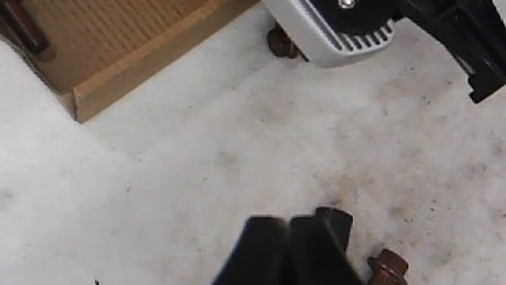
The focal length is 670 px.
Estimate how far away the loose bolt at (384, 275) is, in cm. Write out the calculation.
Actual span ≈ 1.5 cm
Opposite edges: (371, 275), (404, 275)
Apparent span = 404 − 371 = 33 px
Depth = focal length × actual span ÷ apparent span = 670 × 1.5 ÷ 33 = 30.5 cm
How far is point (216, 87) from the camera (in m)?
0.333
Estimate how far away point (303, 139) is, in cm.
33.2
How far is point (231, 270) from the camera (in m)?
0.094
